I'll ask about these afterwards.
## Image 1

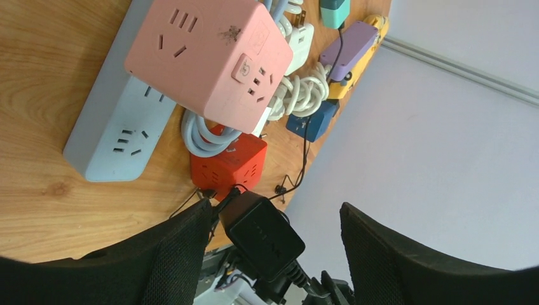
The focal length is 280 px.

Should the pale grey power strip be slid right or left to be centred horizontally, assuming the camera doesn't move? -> Right.
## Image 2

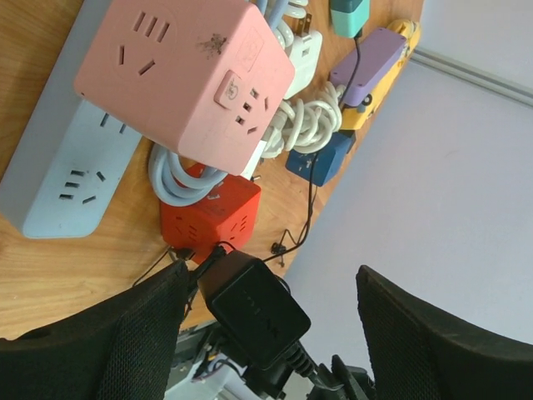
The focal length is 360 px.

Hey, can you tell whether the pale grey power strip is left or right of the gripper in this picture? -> Left.
